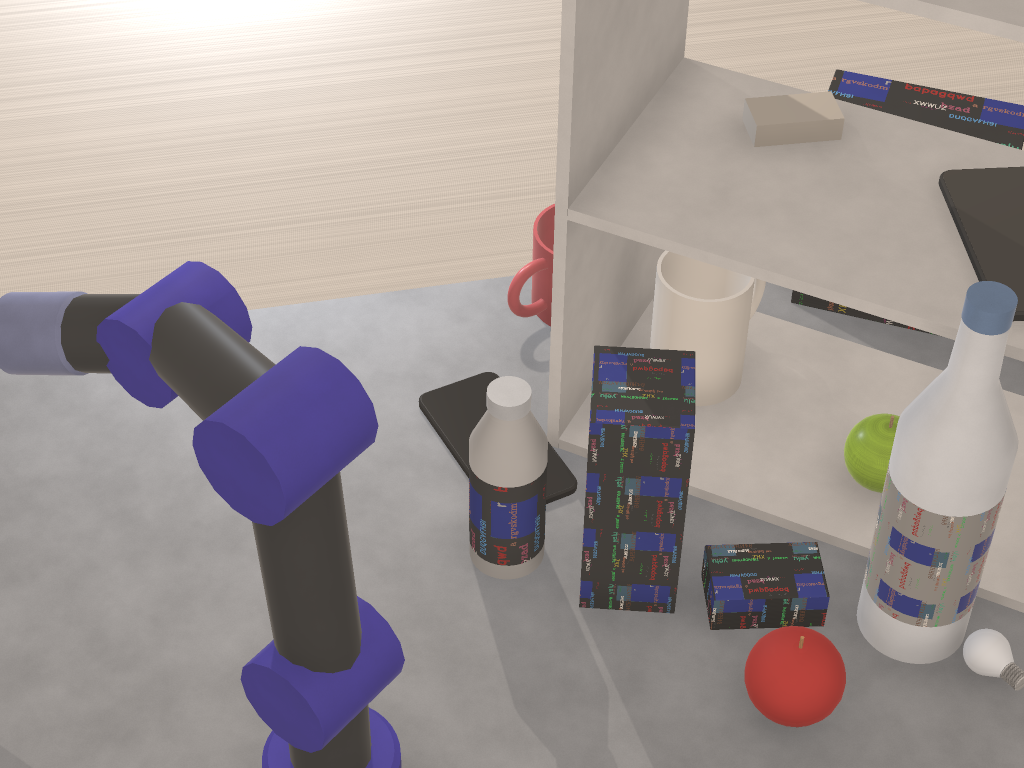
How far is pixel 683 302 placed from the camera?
54.09 inches

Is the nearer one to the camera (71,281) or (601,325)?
(601,325)

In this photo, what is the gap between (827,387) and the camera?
1458 millimetres

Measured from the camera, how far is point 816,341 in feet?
4.91

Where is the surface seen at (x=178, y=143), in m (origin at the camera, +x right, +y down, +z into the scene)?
(-0.324, -0.234, 1.787)

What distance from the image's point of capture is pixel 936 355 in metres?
1.50

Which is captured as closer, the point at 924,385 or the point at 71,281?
the point at 924,385

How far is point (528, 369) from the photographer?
1.48m

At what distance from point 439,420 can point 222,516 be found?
185 mm

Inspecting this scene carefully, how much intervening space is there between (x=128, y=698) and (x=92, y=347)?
244 mm

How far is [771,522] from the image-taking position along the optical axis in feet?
4.47

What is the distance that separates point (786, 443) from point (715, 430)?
55 millimetres

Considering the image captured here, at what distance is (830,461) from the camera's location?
139.8cm

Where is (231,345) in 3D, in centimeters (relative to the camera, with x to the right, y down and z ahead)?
(-16.2, -2.2, 106.1)

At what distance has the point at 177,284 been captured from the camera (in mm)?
1170

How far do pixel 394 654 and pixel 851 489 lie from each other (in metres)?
0.43

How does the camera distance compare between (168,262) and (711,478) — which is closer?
(711,478)
